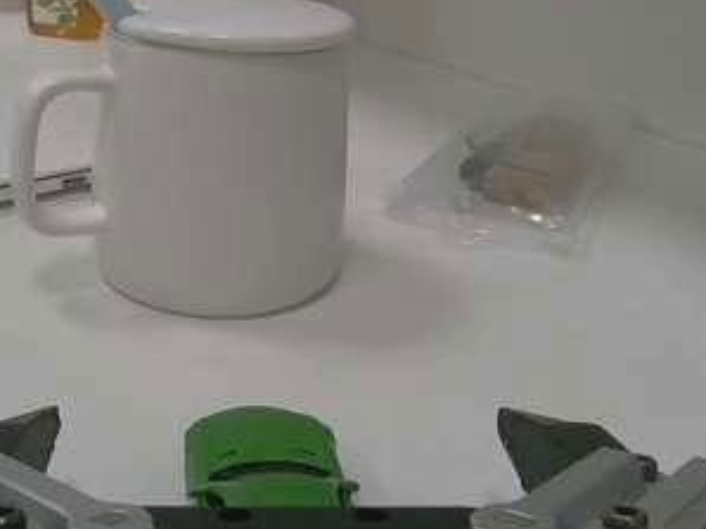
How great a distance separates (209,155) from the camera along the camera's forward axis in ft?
0.948

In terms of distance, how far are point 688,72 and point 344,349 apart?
0.328 m

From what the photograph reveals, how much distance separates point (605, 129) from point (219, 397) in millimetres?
329

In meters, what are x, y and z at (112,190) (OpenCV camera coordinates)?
(-0.081, -0.024, 0.303)

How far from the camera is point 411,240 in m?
0.392

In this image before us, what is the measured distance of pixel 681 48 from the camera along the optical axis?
53.7 cm

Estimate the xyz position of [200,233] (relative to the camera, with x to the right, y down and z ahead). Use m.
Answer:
(-0.050, -0.010, 0.299)

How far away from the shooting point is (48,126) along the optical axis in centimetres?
44.4

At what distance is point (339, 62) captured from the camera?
30.2 centimetres

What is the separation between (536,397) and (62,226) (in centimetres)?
16.0

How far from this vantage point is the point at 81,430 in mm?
249

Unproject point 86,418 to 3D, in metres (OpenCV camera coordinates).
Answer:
(-0.074, 0.043, 0.254)

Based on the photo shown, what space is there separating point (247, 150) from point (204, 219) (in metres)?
0.027

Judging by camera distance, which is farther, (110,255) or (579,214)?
(579,214)

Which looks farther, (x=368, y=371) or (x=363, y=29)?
(x=363, y=29)

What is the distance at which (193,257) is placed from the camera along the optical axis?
302 mm

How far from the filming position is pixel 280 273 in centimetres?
31.3

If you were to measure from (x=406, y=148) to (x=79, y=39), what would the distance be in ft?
1.001

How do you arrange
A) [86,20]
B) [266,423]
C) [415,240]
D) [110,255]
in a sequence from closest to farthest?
[266,423], [110,255], [415,240], [86,20]

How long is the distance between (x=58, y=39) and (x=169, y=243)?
16.99 inches

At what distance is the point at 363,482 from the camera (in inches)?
9.61

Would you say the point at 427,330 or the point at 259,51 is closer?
the point at 259,51

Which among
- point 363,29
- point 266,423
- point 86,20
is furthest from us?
point 363,29
